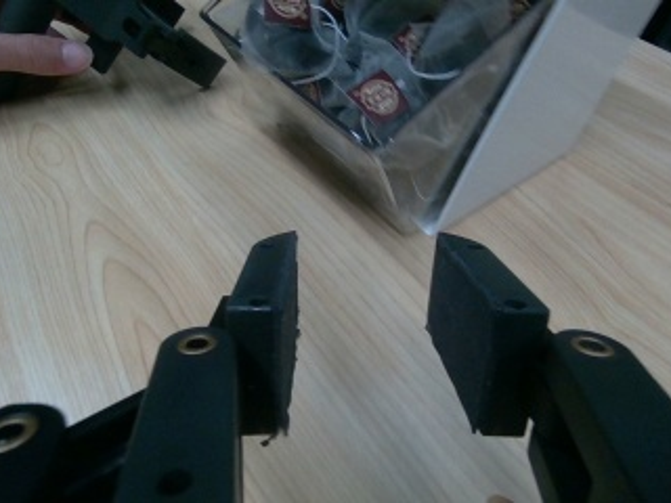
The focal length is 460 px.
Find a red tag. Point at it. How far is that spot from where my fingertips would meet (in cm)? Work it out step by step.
Where the fingertips would meet: pixel (356, 277), depth ~ 11.2 cm
Red tag: pixel (378, 97), depth ~ 17.5 cm
Ahead = object depth - fingertip depth = 17.5 - 11.2 = 6.3 cm
Right of the fingertips ~ 1.4 cm
Down from the fingertips ~ -6.6 cm
Straight-line distance = sqrt(ahead**2 + right**2 + down**2) = sqrt(6.3**2 + 1.4**2 + (-6.6)**2) = 9.2 cm
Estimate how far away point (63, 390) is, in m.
0.17
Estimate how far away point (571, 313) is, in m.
0.21
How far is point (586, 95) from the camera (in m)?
0.24
